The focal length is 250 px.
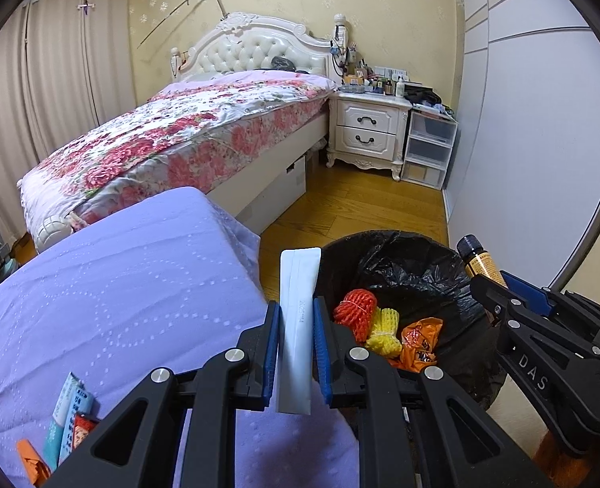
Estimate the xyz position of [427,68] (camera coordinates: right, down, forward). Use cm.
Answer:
(95.1, -130.0, 128.8)

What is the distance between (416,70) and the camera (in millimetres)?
1332

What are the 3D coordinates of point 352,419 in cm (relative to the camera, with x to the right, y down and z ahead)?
(4.5, 14.9, 16.7)

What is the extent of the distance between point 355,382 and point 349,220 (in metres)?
1.230

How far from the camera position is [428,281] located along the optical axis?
0.311m

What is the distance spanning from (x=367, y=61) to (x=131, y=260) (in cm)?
199.8

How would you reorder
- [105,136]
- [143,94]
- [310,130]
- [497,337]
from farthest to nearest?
[143,94] → [310,130] → [105,136] → [497,337]

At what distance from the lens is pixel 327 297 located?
1.053ft

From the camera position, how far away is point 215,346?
0.455 feet

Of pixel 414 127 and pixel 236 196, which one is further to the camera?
pixel 414 127

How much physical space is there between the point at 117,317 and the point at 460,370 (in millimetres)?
371

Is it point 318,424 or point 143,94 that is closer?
point 318,424

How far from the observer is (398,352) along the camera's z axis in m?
0.286

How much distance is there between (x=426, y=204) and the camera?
4.542 feet

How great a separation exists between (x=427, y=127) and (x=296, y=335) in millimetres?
1662

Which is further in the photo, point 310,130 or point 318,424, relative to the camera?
point 310,130

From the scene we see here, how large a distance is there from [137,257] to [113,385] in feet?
0.421

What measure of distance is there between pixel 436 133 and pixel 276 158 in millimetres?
1077

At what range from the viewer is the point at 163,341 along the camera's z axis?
0.140m

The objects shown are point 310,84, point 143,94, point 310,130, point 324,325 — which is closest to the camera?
point 324,325

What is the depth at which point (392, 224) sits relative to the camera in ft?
4.043

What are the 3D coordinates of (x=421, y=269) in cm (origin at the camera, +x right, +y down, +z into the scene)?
(17.9, 3.7, 32.7)

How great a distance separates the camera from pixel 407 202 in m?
1.392
